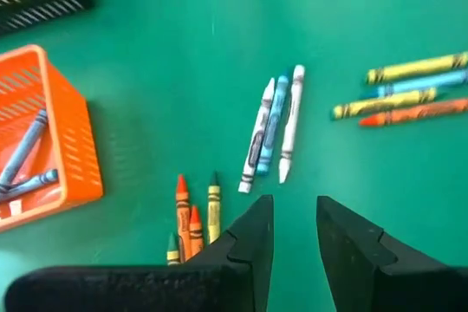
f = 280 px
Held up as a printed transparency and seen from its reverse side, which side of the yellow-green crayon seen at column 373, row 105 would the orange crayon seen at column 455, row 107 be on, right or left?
left
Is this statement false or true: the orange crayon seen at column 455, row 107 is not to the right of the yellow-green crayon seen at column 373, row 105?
false
